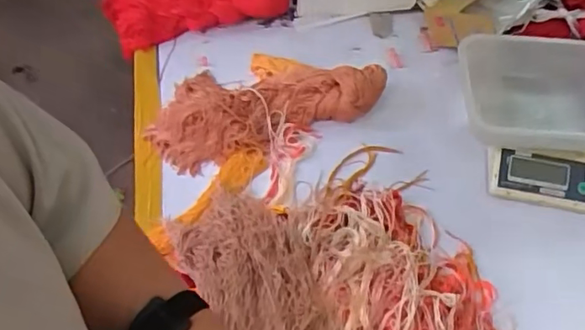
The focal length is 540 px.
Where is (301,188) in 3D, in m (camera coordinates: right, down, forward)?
(0.014, 0.039, 0.872)

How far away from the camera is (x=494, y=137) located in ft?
2.664

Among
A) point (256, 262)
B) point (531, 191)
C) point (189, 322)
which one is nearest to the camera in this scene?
point (189, 322)

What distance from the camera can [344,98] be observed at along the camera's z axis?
0.904 meters

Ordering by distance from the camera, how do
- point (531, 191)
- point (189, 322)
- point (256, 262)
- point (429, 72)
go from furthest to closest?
point (429, 72)
point (531, 191)
point (256, 262)
point (189, 322)

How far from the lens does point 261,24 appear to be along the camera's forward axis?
3.467 ft

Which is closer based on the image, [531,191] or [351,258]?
[351,258]

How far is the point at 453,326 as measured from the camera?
2.406ft

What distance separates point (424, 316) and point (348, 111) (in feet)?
1.179

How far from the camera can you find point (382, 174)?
0.882 meters

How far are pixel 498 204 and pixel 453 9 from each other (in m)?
0.368

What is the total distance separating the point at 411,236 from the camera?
81.1 centimetres

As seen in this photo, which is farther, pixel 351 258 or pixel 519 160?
pixel 519 160

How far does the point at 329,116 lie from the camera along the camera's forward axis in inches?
36.21

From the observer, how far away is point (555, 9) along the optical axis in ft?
3.271

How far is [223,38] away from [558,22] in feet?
2.070

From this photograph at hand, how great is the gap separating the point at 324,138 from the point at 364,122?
0.079 meters

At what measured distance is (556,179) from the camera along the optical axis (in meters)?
0.854

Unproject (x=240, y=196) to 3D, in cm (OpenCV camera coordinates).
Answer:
(-8.1, 4.9, 83.9)

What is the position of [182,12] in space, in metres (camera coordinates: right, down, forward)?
(-0.208, -0.290, 1.016)

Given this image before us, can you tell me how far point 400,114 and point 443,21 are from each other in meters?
0.200

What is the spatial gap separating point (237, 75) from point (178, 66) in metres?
0.114

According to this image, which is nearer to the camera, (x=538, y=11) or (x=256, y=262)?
(x=256, y=262)
